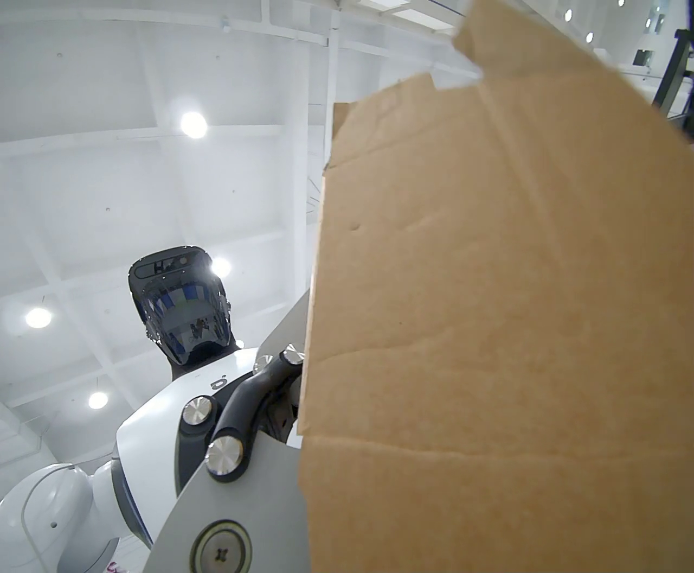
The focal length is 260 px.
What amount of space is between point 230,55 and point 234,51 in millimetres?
67

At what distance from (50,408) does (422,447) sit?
202.81 inches

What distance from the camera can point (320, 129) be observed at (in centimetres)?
348.9

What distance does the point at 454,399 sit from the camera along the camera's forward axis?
0.057 meters

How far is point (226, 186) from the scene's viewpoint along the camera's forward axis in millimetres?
3338

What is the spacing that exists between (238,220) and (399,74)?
10.467 ft

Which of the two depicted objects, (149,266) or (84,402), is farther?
(84,402)

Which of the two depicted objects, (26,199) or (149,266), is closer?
(149,266)

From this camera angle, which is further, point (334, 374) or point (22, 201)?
point (22, 201)

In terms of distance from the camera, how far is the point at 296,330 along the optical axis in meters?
0.101

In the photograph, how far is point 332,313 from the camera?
0.071m

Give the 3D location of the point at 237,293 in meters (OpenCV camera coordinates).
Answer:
(-1.276, 0.149, 3.954)

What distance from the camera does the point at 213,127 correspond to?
9.958 ft

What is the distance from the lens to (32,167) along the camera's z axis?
8.189 feet

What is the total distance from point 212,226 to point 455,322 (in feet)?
12.354

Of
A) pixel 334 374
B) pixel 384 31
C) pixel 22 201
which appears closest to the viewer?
pixel 334 374

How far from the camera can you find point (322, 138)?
139.45 inches

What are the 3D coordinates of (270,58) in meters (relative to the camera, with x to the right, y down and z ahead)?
(-0.595, -2.700, 2.992)

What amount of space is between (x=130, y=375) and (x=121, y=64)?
378.9 centimetres

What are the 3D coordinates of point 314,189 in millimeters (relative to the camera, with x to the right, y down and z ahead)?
(-127, -1356, 3724)

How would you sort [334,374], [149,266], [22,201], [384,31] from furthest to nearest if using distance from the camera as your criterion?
[384,31] > [22,201] > [149,266] > [334,374]

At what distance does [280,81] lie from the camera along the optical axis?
10.236 ft

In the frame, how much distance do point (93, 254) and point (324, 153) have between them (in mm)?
3071
